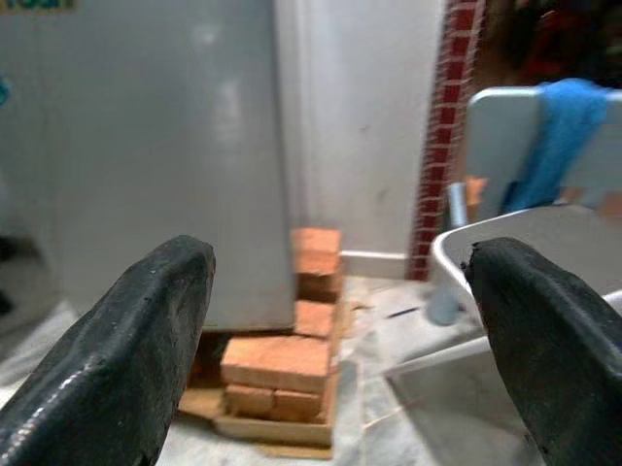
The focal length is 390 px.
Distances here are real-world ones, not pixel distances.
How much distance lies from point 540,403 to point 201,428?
95.4cm

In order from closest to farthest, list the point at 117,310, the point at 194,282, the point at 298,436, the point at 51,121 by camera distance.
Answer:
the point at 117,310, the point at 194,282, the point at 51,121, the point at 298,436

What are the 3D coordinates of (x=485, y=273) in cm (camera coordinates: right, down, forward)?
(4.1, 1.0, 9.1)

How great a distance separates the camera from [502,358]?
8.5 centimetres

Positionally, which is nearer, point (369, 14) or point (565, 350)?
point (565, 350)

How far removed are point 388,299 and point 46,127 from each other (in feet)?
3.047

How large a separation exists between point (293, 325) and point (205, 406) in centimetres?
30.2

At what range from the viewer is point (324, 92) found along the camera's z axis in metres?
0.963

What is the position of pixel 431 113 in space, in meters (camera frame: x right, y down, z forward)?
(0.293, -0.281, 0.950)

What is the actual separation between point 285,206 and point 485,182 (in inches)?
18.78

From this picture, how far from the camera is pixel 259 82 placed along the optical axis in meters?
0.547

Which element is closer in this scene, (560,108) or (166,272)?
(166,272)

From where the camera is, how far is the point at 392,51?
90.0 cm

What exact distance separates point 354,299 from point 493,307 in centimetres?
110.5

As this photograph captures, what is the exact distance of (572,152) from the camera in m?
0.728

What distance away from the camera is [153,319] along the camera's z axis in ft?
0.215

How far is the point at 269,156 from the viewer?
609mm

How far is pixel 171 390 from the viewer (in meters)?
0.076

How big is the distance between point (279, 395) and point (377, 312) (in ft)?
1.386

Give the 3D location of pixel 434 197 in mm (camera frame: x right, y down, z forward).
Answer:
(336, -84, 1058)

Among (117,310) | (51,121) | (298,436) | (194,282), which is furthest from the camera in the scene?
(298,436)

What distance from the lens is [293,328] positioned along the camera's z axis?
83.9cm

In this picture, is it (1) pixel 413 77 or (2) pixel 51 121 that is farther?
(1) pixel 413 77
